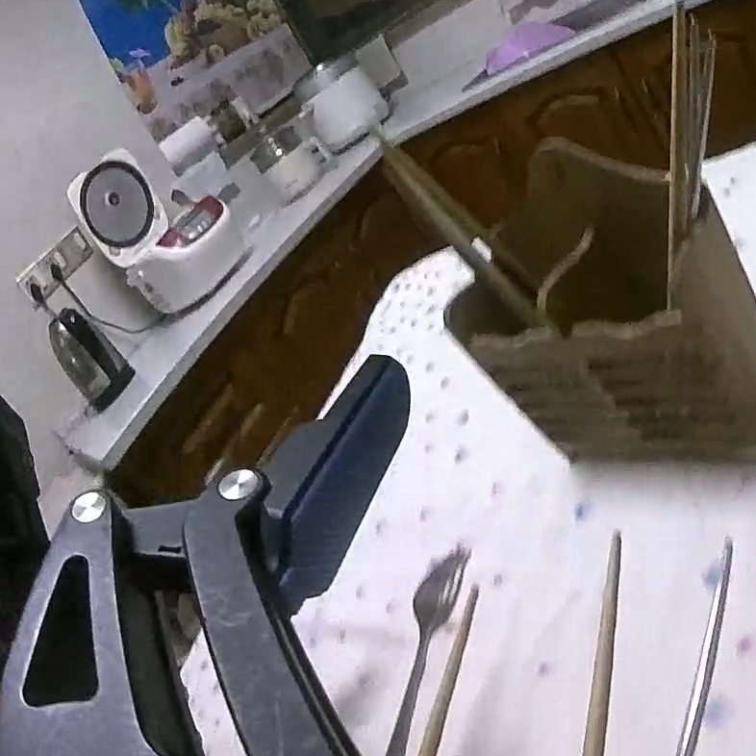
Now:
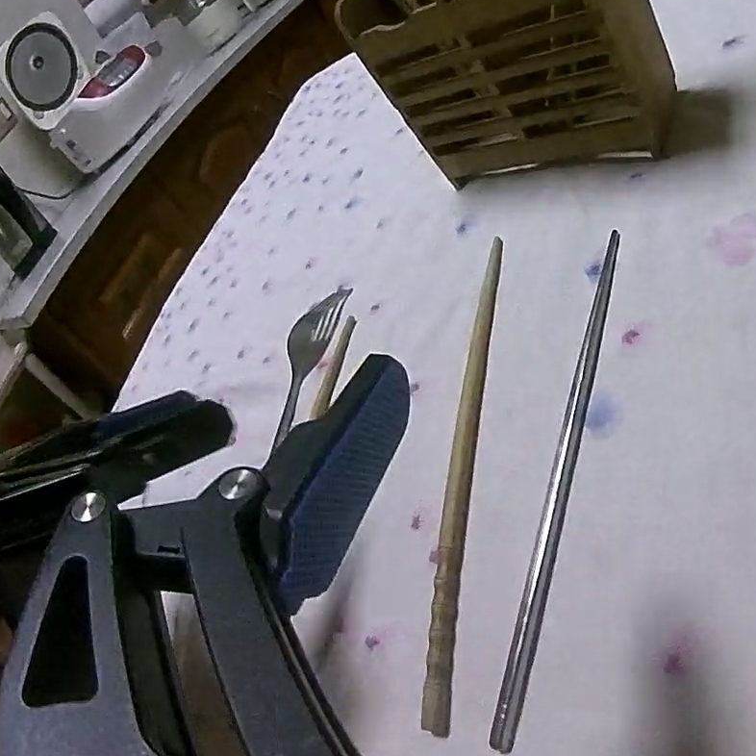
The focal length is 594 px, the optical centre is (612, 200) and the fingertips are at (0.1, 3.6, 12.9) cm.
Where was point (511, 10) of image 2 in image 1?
[629, 352]
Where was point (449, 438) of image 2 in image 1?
[581, 730]
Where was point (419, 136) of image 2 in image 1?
[533, 421]
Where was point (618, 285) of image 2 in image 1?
[732, 596]
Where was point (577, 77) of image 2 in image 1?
[692, 403]
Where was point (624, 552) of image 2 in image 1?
out of view
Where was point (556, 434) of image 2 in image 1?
[678, 734]
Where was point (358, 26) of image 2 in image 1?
[468, 328]
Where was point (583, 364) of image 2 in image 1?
[701, 671]
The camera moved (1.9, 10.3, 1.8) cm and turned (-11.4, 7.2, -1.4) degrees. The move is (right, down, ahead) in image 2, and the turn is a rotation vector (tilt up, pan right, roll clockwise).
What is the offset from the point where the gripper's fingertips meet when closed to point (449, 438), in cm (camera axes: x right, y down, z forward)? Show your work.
Same point in image 1: (581, 730)
Lens distortion: too large to triangulate
Depth by eye ≈ 22.6 cm
Right of the camera ≈ -6.8 cm
Down from the camera ≈ 9.9 cm
Offset = (right, down, depth) - fingertips = (-6.8, 9.9, 22.6) - (0.1, 3.6, 12.9) = (-6.9, 6.3, 9.7) cm
Between the fingers? no
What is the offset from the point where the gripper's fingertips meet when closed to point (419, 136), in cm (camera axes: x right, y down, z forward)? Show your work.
Same point in image 1: (533, 421)
Lens distortion: too large to triangulate
Depth by eye ≈ 34.1 cm
Right of the camera ≈ -11.5 cm
Down from the camera ≈ -3.9 cm
Offset = (right, down, depth) - fingertips = (-11.5, -3.9, 34.1) - (0.1, 3.6, 12.9) = (-11.6, -7.5, 21.2) cm
Between the fingers? no
